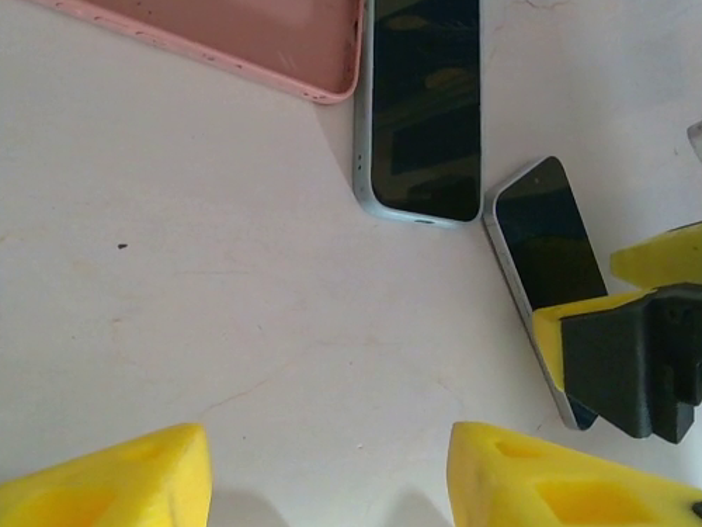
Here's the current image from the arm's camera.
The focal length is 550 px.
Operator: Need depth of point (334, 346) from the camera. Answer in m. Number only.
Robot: 0.228
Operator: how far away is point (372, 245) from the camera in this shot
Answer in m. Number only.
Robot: 0.245
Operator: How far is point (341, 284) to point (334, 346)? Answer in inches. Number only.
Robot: 1.0
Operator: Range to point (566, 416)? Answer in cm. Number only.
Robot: 31.4
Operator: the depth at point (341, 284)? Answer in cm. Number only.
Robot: 23.3
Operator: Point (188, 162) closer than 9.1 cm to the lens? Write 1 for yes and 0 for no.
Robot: 0
